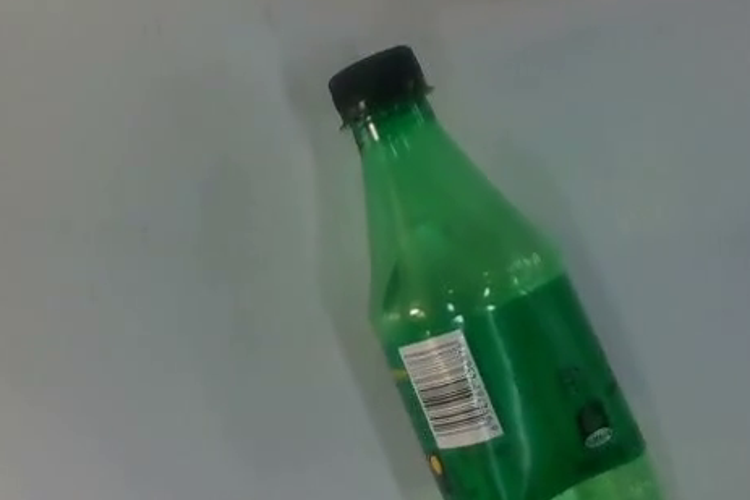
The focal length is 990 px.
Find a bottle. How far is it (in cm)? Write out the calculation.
Pixel: (512, 395)
Endpoints: (413, 422), (598, 343)
Apparent size = sqrt((598 - 413)**2 + (422 - 343)**2) = 201 px
True size ~ 6.1 cm
Depth = focal length * true size / apparent size = 990 * 6.1 / 201 = 30.0 cm
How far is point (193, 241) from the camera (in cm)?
33.6
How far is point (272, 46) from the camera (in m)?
0.340
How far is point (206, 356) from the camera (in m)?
0.336
